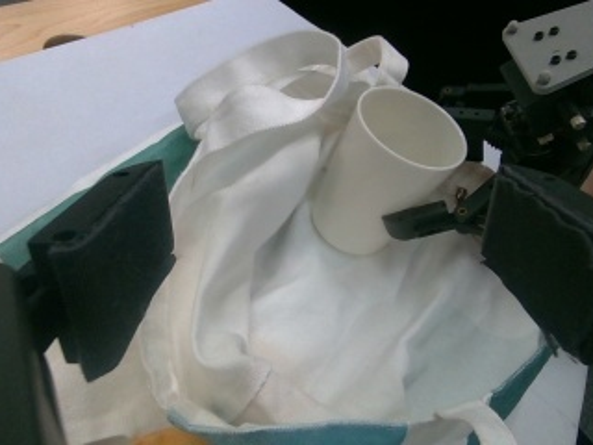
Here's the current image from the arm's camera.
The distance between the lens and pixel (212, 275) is 19.1 centimetres.
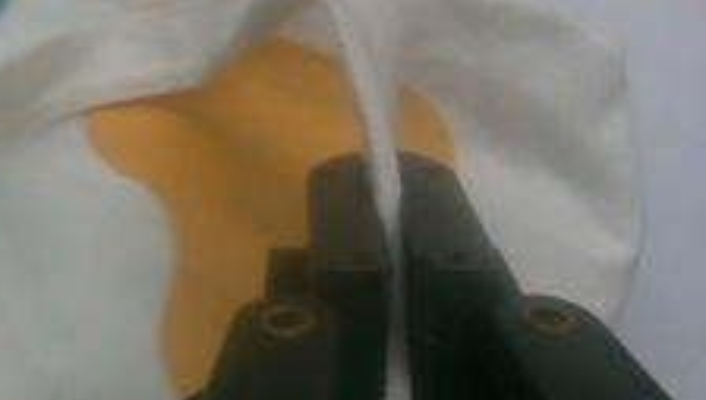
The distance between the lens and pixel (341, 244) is 8.5 centimetres.
